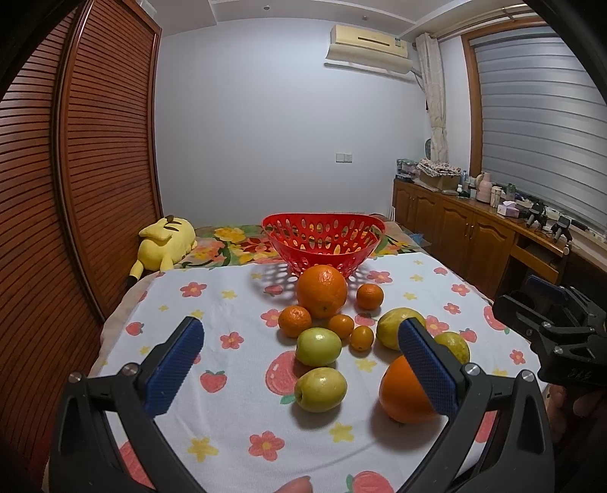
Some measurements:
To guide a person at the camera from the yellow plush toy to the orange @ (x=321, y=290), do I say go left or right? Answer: right
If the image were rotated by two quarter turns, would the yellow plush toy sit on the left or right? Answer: right
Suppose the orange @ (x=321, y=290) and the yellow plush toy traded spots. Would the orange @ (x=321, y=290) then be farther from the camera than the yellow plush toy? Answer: yes
